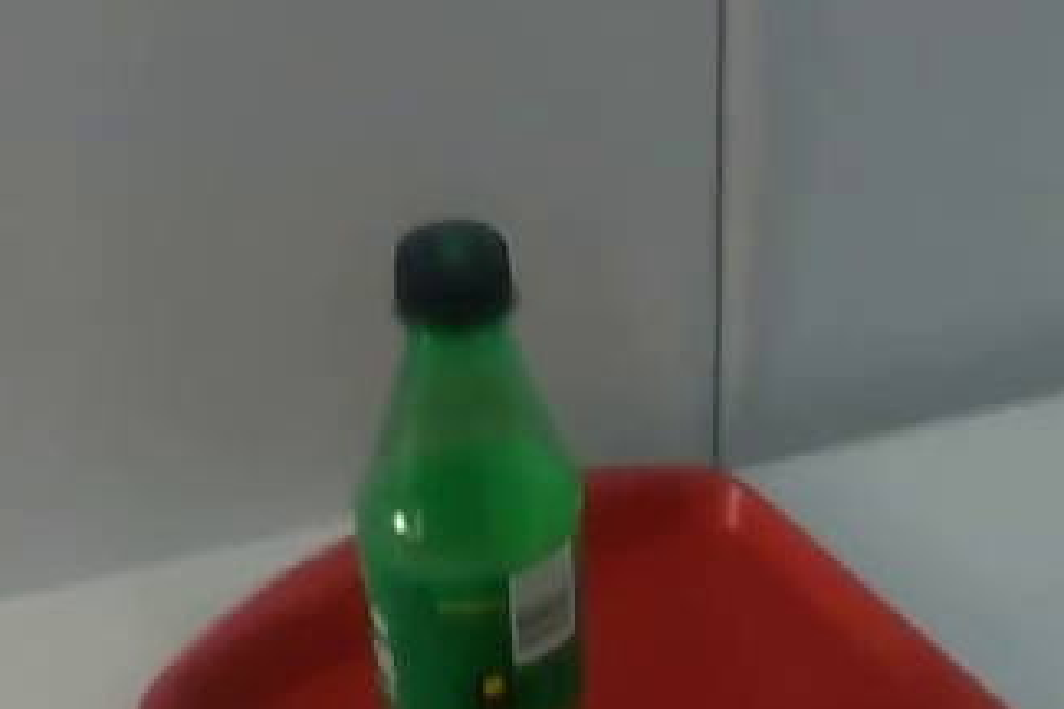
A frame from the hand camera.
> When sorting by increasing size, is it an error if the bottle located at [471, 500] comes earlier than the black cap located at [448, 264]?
yes
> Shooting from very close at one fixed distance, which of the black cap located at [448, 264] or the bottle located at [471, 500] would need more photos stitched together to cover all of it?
the bottle
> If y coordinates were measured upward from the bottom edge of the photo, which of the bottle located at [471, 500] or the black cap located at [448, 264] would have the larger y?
the black cap
